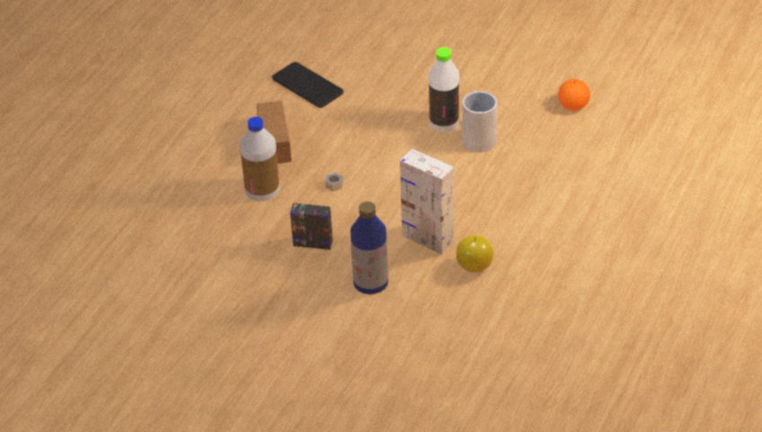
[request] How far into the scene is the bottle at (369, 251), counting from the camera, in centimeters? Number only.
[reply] 300
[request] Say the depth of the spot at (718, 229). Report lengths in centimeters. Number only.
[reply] 318
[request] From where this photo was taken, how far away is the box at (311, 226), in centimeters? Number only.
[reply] 313
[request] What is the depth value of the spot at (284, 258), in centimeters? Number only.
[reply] 315
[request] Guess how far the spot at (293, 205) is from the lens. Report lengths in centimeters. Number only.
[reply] 313
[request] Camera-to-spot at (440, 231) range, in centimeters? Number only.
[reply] 311
